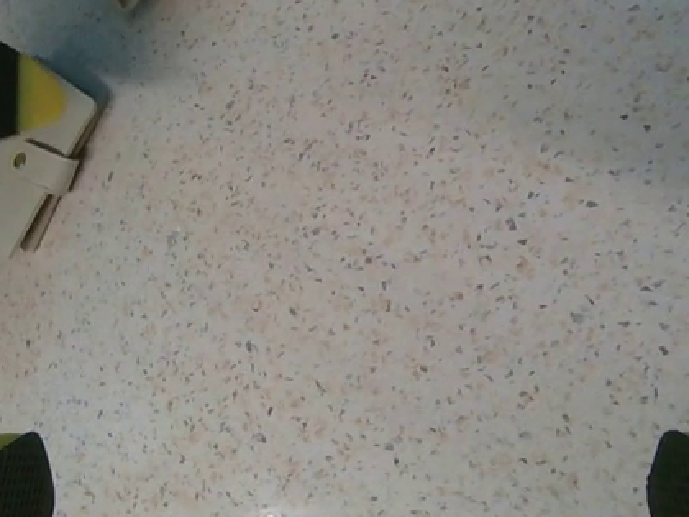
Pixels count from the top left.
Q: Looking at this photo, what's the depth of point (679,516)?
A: 8.8 centimetres
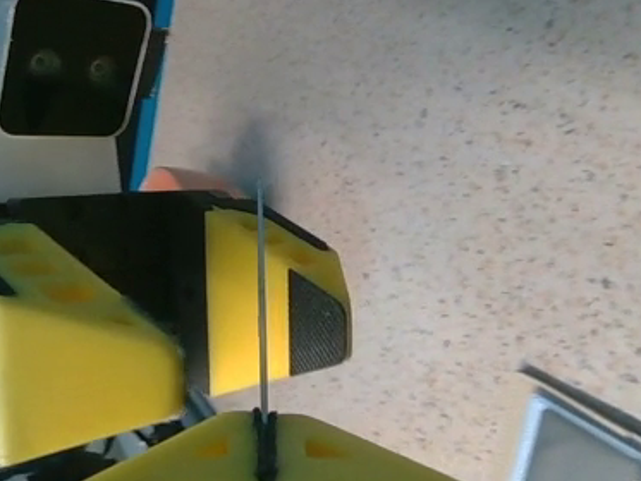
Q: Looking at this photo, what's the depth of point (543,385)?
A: 31.6 centimetres
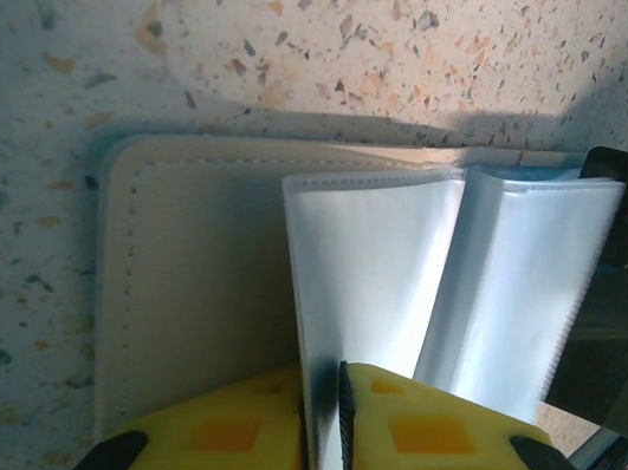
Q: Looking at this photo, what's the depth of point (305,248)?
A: 7.3 centimetres
